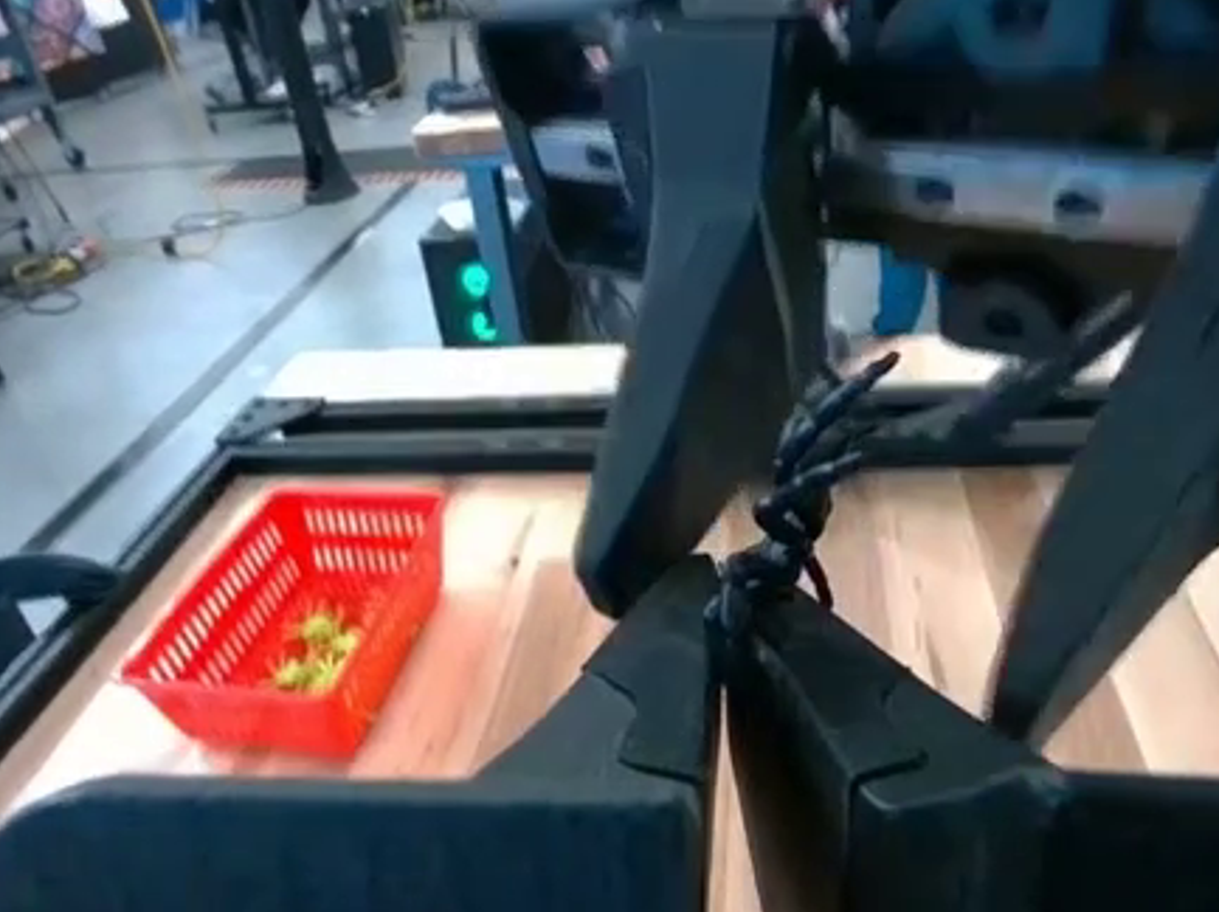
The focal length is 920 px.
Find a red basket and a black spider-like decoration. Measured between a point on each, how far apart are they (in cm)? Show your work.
Red basket: pixel (333, 550), depth ≈ 54.1 cm
Black spider-like decoration: pixel (764, 572), depth ≈ 9.8 cm
Offset in the image plane ≈ 20.2 cm
Depth offset = 54.1 − 9.8 = 44.3 cm
Distance = √(offset in the image plane² + depth offset²) = √(20.2² + 44.3²) = 48.7 cm
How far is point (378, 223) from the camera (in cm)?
387.0
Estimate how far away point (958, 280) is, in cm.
15.1
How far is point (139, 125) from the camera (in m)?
5.394
